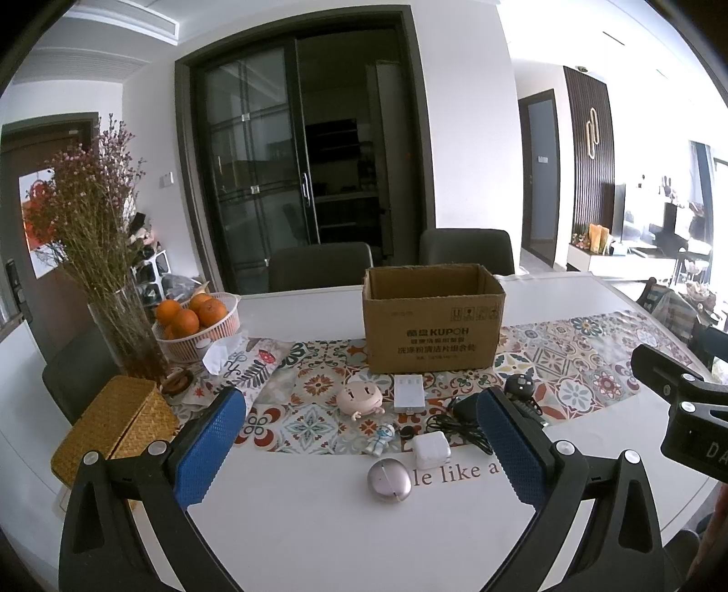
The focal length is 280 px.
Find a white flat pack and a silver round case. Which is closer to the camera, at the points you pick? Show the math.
White flat pack: pixel (408, 393), depth ≈ 43.1 cm
Silver round case: pixel (389, 474), depth ≈ 29.5 cm
Comparison: 29.5 < 43.1
Closer to the camera: silver round case
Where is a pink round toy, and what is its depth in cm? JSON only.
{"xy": [361, 398], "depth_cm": 40.8}
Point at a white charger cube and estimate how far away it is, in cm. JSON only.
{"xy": [431, 450], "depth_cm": 31.8}
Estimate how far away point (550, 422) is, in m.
0.339
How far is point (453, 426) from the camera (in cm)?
35.1
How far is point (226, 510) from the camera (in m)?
0.272
